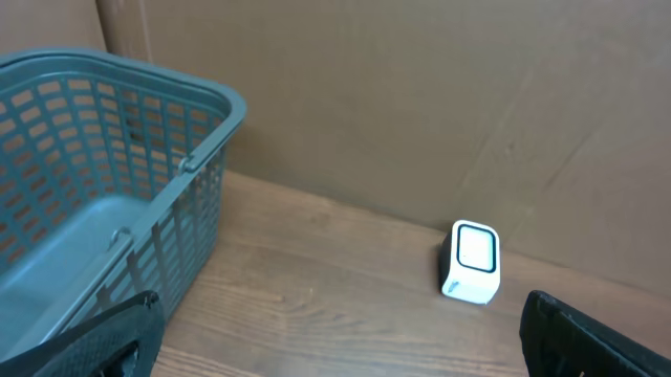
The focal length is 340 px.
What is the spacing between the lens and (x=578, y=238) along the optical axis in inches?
26.30

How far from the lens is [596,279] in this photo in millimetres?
711

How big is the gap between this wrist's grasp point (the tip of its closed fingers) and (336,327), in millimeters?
469

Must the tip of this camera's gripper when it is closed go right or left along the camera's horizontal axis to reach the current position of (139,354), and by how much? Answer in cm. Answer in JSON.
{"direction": "left", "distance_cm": 4.7}

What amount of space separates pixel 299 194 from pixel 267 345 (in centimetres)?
32.2

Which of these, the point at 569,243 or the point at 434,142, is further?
the point at 569,243

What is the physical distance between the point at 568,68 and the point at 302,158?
473 mm

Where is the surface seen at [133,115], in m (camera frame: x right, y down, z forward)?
(-0.311, -0.113, 0.520)

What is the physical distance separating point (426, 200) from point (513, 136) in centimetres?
20.3

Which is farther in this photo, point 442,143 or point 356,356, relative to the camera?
point 442,143

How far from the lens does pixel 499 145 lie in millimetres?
587

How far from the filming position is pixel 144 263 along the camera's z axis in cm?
31.7

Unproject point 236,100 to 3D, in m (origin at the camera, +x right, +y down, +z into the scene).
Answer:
(-0.129, -0.116, 0.442)

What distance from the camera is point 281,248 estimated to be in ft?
2.025

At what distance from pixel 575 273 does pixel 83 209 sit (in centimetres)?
95.8

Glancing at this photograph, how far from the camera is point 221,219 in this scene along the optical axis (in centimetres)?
63.9

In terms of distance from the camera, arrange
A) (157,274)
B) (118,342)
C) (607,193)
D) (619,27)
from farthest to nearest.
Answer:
(607,193) → (619,27) → (157,274) → (118,342)

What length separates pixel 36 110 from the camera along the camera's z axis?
0.450 metres

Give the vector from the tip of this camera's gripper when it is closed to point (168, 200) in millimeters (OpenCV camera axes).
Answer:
(-155, -23, 220)

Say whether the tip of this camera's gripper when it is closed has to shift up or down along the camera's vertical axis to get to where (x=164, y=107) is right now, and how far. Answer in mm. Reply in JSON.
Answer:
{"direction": "up", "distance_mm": 152}

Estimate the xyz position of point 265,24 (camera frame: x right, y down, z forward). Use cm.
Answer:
(-11.5, -26.9, 55.4)

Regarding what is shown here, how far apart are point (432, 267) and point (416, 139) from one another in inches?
9.66

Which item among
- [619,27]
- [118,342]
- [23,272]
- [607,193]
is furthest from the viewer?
[607,193]

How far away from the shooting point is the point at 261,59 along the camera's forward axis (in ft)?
1.945

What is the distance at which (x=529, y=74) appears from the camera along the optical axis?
506mm

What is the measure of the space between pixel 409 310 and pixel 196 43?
0.597 meters

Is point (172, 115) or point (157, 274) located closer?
point (157, 274)
